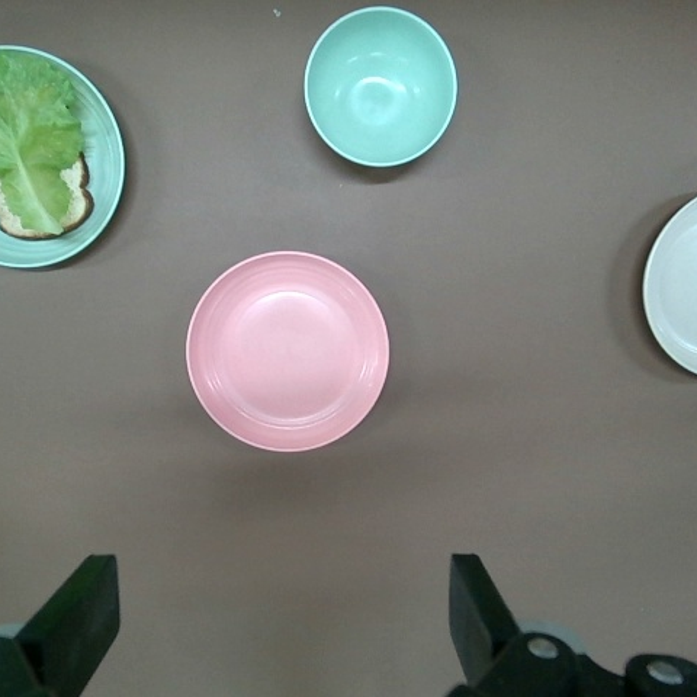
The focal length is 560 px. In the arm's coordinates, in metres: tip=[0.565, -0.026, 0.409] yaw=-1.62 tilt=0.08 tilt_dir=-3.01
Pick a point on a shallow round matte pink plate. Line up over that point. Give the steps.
Shallow round matte pink plate: at (289, 333)
Where the gripper would land: (305, 349)
Gap right in the image ~ -0.015 m
Gap up in the image ~ 0.016 m
Image right, in the arm's axes = (cos(yaw), sin(yaw)) = (cos(-1.62), sin(-1.62)) = (-0.049, -0.999)
Image up, in the arm's axes = (-sin(yaw), cos(yaw)) = (0.999, -0.049)
Move = gap right * image right + gap up * image up = -0.015 * (-0.049, -0.999) + 0.016 * (0.999, -0.049) = (0.017, 0.014) m
Goal = tip + move = (0.565, -0.026) + (0.017, 0.014) = (0.582, -0.012) m
Distance to move = sqrt(0.017**2 + 0.014**2) = 0.022 m
Lined up before the move (within 0.02 m)? 0.022 >= 0.02, so no
